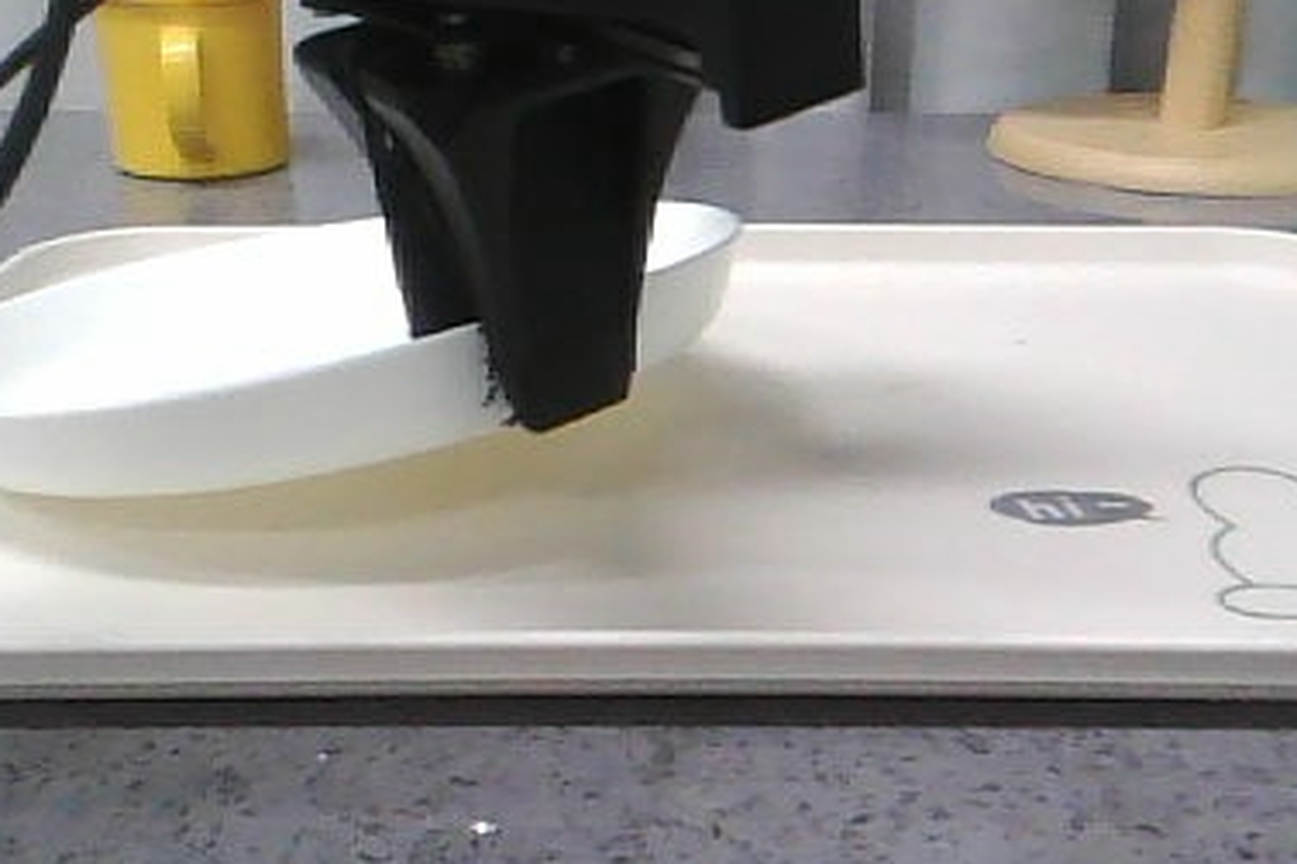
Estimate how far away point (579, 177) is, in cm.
28.4
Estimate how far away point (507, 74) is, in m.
0.251
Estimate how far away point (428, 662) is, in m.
0.262
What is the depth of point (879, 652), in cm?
26.0
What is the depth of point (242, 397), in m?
0.285
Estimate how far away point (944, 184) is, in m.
0.797
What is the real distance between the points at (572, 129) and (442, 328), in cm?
4.1
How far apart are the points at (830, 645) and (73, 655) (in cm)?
11.7
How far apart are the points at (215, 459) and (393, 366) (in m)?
0.035
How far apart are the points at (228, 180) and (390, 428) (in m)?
0.375
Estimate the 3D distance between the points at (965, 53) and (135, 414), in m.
0.574
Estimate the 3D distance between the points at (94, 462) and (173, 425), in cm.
2.0
